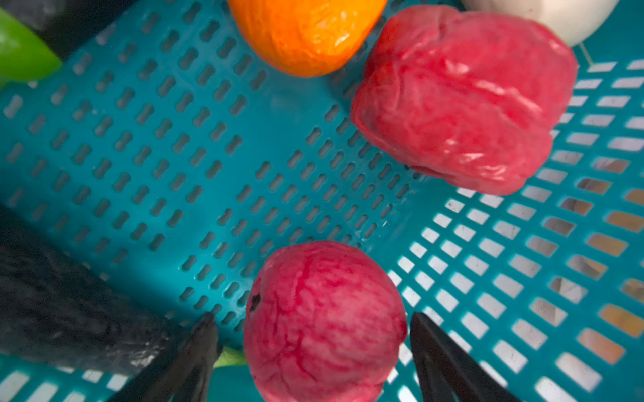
Suppose I mirror this picture across its horizontal axis. Would the dark eggplant @ <52, 306> then appear on the left or right?
Answer: Left
Suppose a bug flipped the camera feed horizontally. Would the white cabbage @ <543, 13> then show up to the left or right of the orange @ <303, 31>?
Answer: Left
Scanning the image from right to left, is the orange @ <303, 31> passed before the dark eggplant @ <52, 306>?
Answer: Yes
Cropping slivers off the image's lower edge, which object is lost sooner, the white cabbage @ <543, 13> or the pink fruit @ <324, 327>?
Answer: The pink fruit
Ignoring the half of the frame that the white cabbage @ <543, 13> is in, which half remains to look at, left or right?
Answer: Left
